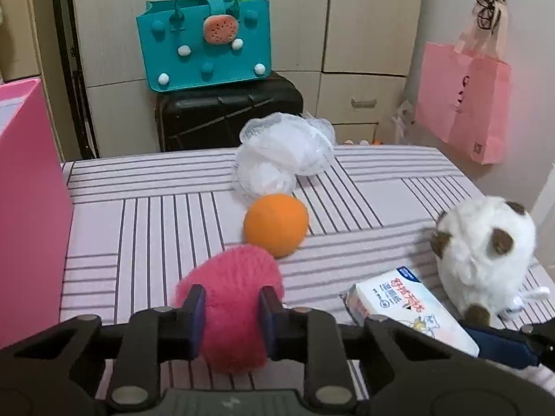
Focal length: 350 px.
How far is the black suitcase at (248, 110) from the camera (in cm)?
84.6
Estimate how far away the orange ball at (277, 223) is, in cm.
22.2
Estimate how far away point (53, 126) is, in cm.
104.6
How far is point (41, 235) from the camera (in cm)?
17.6
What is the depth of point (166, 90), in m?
0.766
